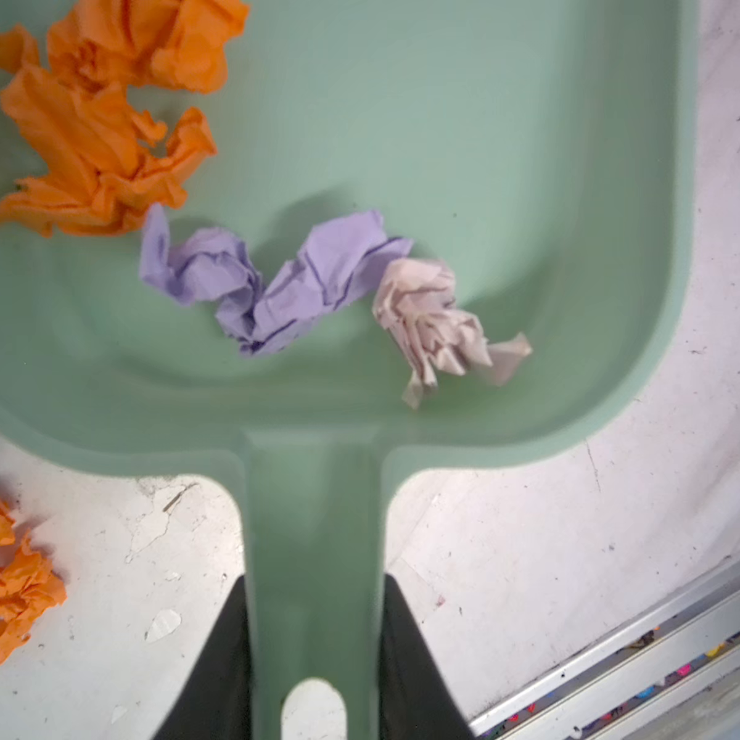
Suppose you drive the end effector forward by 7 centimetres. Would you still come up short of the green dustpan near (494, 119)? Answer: no
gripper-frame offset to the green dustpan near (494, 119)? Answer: right by 4.3 centimetres, up by 9.2 centimetres, forward by 4.9 centimetres
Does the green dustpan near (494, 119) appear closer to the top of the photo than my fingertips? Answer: yes
